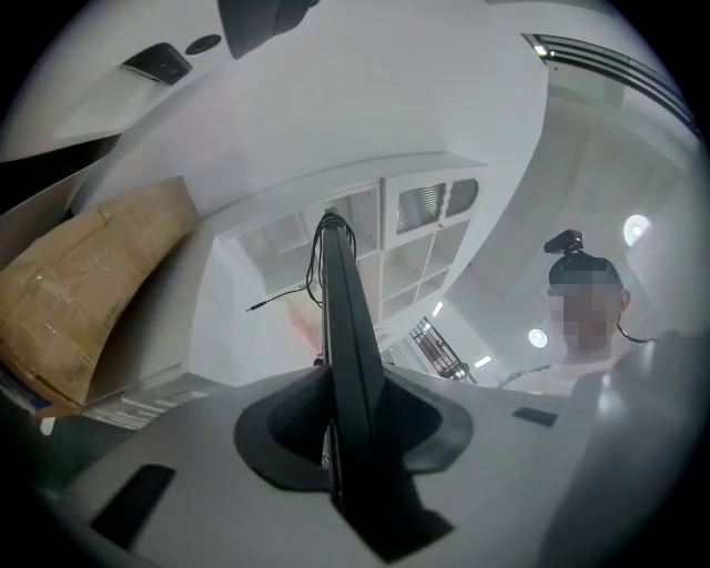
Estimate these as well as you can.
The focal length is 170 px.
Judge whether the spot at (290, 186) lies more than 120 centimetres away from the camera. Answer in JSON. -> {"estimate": false}
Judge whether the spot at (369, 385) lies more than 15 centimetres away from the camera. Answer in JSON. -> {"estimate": false}
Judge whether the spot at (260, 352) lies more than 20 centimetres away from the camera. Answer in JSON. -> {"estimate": true}
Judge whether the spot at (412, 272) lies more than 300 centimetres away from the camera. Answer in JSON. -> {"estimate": false}
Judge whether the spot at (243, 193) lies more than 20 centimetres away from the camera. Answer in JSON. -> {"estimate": true}
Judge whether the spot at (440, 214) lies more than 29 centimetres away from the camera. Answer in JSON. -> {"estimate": true}
